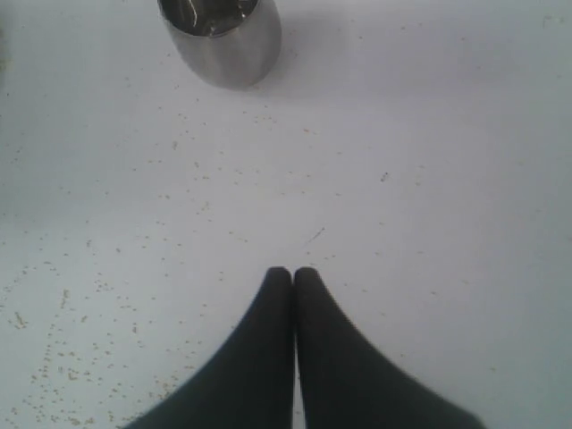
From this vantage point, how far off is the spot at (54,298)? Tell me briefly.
Around 30.8 cm.
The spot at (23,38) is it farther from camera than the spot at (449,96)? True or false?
True.
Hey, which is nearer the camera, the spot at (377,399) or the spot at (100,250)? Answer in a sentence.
The spot at (377,399) is nearer.
